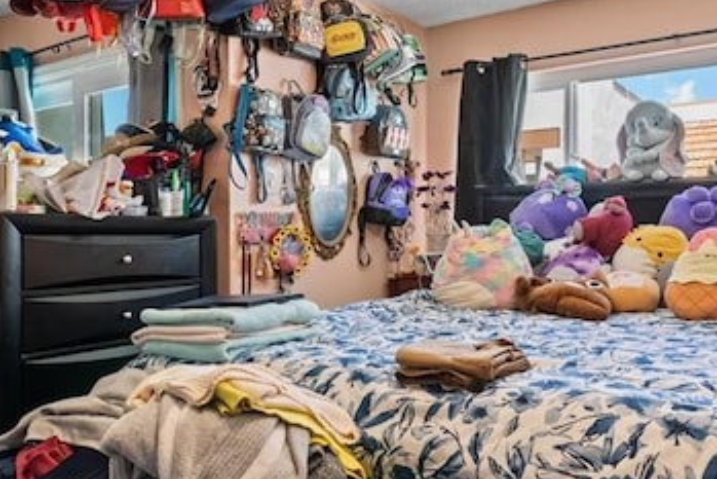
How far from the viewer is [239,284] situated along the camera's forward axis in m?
3.05

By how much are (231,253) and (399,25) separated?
2002mm

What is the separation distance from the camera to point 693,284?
1.99 m

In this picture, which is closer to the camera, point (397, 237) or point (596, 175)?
point (596, 175)

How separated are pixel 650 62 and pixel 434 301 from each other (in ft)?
6.68

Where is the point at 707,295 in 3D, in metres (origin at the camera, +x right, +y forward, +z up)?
(1.18, 1.96, -0.19)

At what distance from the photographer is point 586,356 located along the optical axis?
1427 mm

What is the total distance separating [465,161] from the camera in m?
3.85

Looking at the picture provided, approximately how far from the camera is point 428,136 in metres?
4.19

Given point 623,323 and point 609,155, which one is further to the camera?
point 609,155

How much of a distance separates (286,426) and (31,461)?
2.18 feet

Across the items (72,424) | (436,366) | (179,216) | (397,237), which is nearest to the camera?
(436,366)

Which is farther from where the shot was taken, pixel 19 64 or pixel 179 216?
pixel 19 64

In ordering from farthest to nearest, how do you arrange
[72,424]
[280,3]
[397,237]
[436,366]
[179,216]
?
[397,237] → [280,3] → [179,216] → [72,424] → [436,366]

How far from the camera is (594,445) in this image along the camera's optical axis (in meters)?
0.98

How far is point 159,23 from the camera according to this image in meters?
2.66

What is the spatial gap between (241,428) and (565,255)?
74.0 inches

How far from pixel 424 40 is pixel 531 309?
2.57 meters

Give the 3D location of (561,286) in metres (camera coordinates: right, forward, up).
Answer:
(0.73, 2.14, -0.17)

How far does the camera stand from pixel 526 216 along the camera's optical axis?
2996 millimetres

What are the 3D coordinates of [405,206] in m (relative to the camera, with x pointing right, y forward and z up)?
(0.31, 3.83, 0.20)

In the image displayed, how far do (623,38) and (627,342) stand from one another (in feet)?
7.86

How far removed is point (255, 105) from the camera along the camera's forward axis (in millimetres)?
2965
